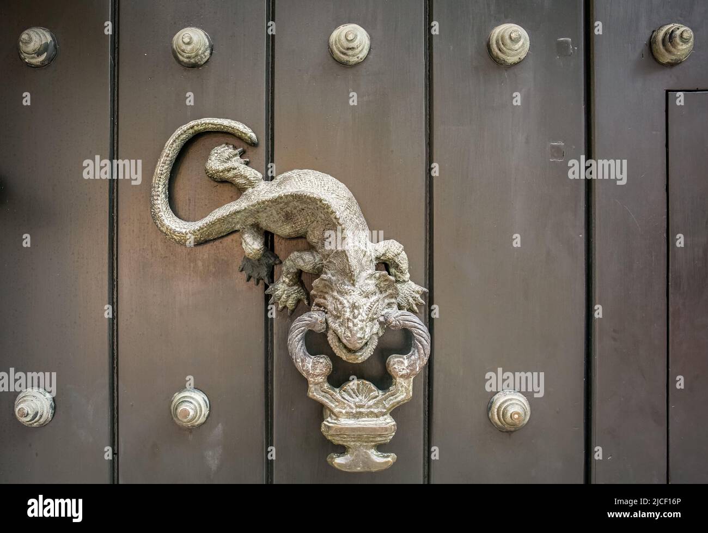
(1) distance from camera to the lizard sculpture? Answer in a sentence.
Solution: It's about 455 mm away.
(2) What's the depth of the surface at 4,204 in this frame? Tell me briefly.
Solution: Estimated at 491 mm.
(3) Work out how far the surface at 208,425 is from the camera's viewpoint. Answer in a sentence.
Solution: The camera is 492 mm from the surface at 208,425.
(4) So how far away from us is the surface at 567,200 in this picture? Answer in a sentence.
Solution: The depth is 491 mm.
